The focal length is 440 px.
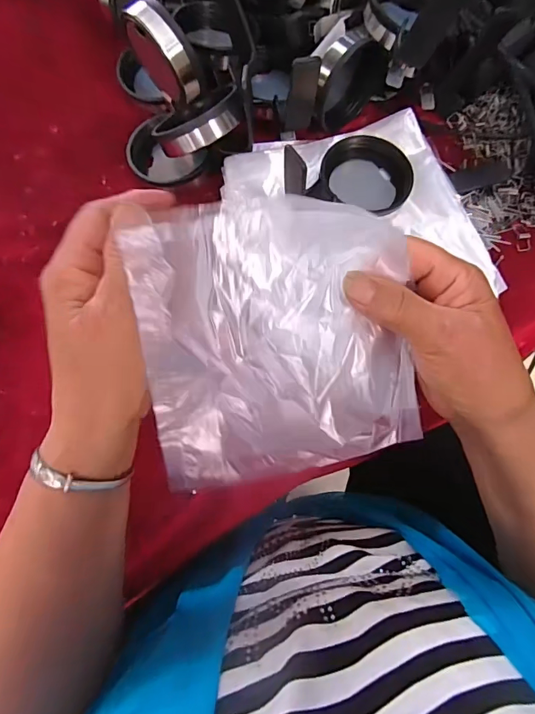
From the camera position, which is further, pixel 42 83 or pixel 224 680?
pixel 42 83

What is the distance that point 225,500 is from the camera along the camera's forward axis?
0.30 metres

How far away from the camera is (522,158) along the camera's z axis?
1.119 ft

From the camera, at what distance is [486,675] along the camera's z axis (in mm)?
195

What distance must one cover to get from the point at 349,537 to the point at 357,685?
0.12m

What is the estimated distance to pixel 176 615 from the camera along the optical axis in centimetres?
27.4

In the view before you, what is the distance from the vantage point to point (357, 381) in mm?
244

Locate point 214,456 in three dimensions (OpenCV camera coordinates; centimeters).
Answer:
(-3.0, 5.6, 25.4)

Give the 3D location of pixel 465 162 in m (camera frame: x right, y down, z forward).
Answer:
(0.168, -0.165, 0.354)

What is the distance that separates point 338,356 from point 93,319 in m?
0.12

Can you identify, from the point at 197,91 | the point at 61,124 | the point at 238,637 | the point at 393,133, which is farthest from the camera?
the point at 61,124

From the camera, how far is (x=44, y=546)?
224 millimetres

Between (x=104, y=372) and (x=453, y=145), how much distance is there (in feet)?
1.12

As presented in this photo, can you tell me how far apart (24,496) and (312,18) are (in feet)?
1.31

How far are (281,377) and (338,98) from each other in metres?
0.28

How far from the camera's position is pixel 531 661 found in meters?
0.19

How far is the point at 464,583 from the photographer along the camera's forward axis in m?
0.24

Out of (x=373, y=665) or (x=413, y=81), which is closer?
(x=373, y=665)

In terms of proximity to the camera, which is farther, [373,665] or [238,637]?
[238,637]

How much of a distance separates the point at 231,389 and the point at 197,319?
4.6 centimetres

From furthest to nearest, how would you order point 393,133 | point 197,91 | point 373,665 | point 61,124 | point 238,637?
point 61,124
point 393,133
point 197,91
point 238,637
point 373,665

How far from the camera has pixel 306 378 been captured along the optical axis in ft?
0.77

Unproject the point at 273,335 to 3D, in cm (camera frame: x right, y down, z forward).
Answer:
(0.4, -1.3, 23.8)
